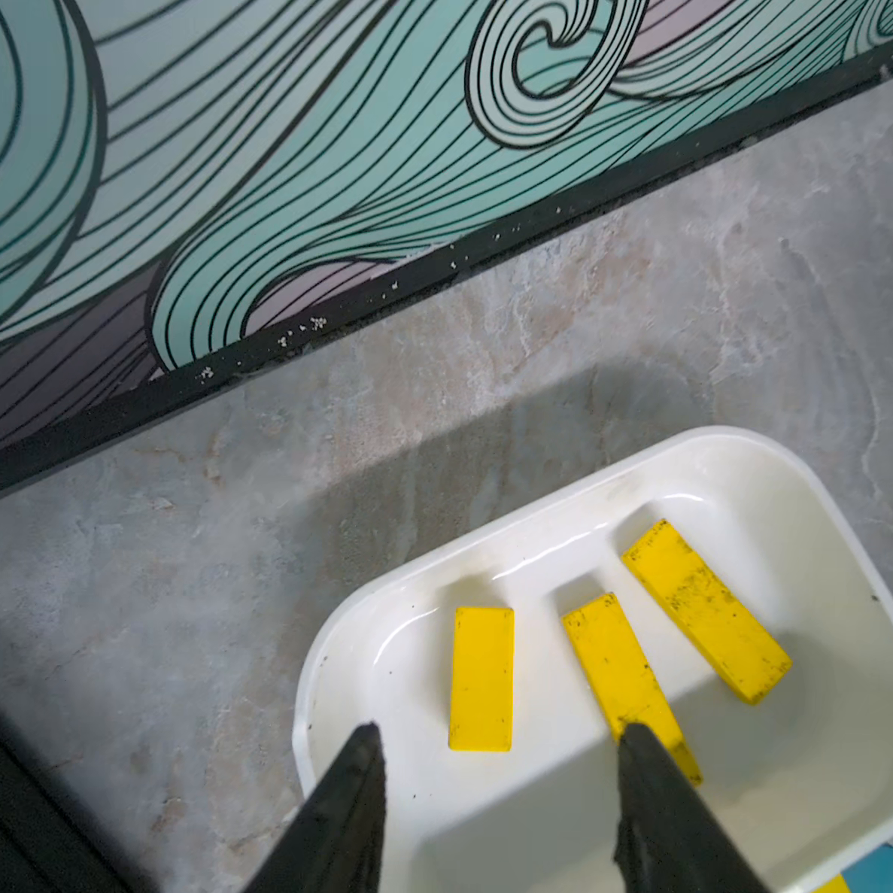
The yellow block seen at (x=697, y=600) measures 3.2 cm across.
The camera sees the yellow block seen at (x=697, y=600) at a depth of 25.8 cm.
